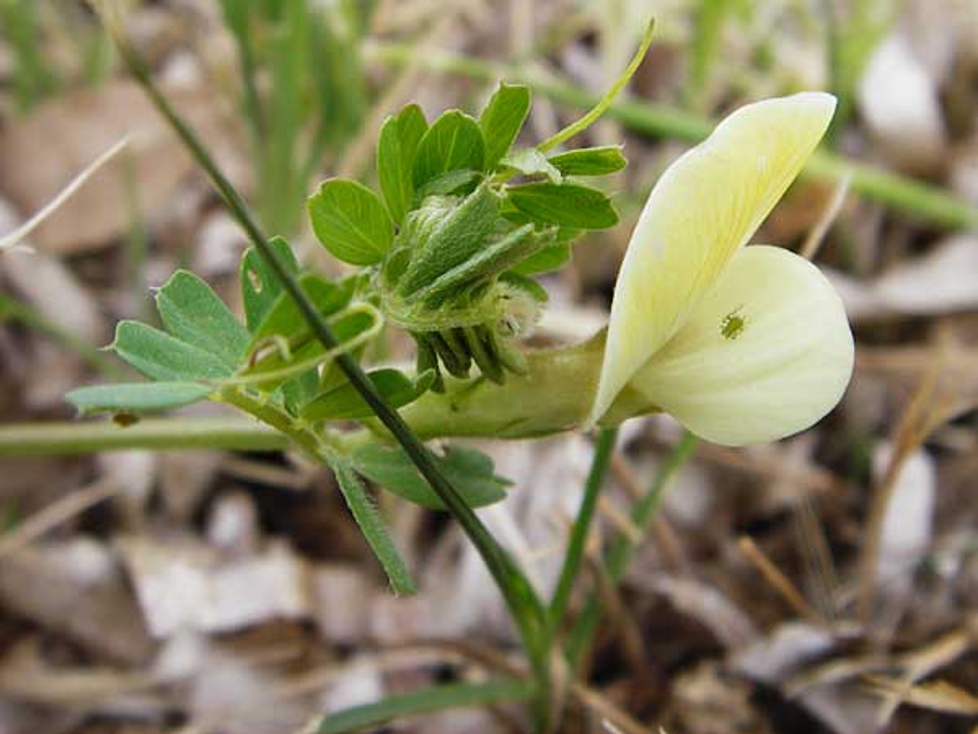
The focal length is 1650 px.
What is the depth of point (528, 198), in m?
0.094
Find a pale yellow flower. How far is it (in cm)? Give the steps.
Location: (731, 292)
Edges: (714, 439), (747, 106)
Apparent size = sqrt((747 - 714)^2 + (439 - 106)^2) = 335 px
Physical size: about 1.9 cm
Depth = focal length * physical size / apparent size = 1650 * 1.9 / 335 = 9.4 cm
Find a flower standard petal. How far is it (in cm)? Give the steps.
Location: (704, 225)
Edges: (590, 421), (809, 92)
Apparent size = sqrt((809 - 590)^2 + (421 - 92)^2) = 395 px
Physical size: about 2.2 cm
Depth = focal length * physical size / apparent size = 1650 * 2.2 / 395 = 9.2 cm
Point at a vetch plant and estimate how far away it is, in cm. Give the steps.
Location: (480, 310)
Edges: (69, 395), (819, 278)
Apparent size = sqrt((819 - 69)^2 + (395 - 278)^2) = 759 px
Physical size: about 4.3 cm
Depth = focal length * physical size / apparent size = 1650 * 4.3 / 759 = 9.3 cm
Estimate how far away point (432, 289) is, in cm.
9.0
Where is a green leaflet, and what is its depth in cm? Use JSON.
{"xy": [418, 488], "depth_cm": 10.1}
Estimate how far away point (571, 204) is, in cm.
9.4
